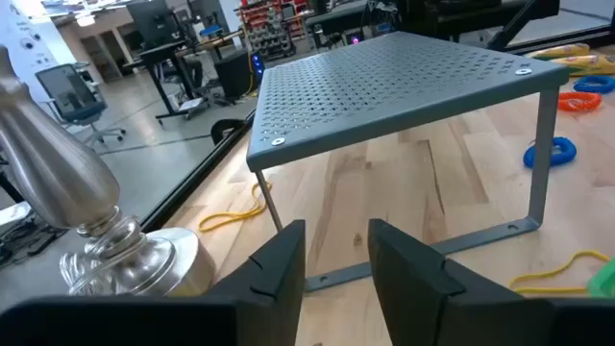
Which of these two is further from the camera: the point at column 567, row 254, the point at column 341, row 230?
The point at column 341, row 230.
Which is nearest the camera out of the point at column 471, row 32 and the point at column 20, row 100?
The point at column 20, row 100.
What's farther from the viewpoint: the point at column 427, row 230 or the point at column 99, row 22?
The point at column 99, row 22.
What's the camera depth reading for the point at column 384, row 127 (centimeters)?
Approximately 20.0 cm.
